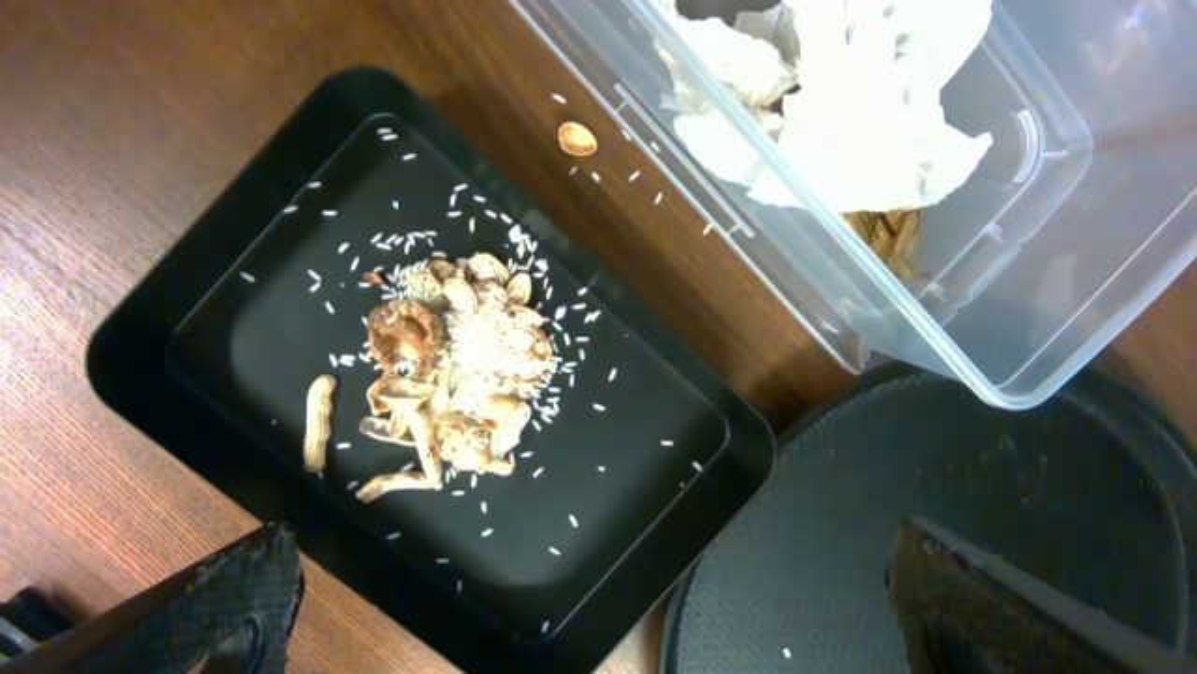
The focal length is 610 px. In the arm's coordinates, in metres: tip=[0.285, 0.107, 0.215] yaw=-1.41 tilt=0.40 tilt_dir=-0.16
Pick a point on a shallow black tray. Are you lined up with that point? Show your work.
Shallow black tray: at (169, 356)
Spot straight below the gripper: (542, 371)
Gap right in the picture: about -0.182 m
Gap up in the picture: about 0.009 m
Picture right, in the arm's axes = (cos(yaw), sin(yaw)) = (cos(-1.41), sin(-1.41)) = (0.160, -0.987)
Picture up, in the arm's axes = (-sin(yaw), cos(yaw)) = (0.987, 0.160)
Move = gap right * picture right + gap up * picture up = -0.182 * (0.160, -0.987) + 0.009 * (0.987, 0.160) = (-0.020, 0.181) m
New position = tip + move = (0.285, 0.107) + (-0.020, 0.181) = (0.265, 0.288) m
Length of the move = sqrt((-0.020)^2 + 0.181^2) = 0.182 m
Lined up (within 0.02 m)? 0.182 >= 0.02, so no
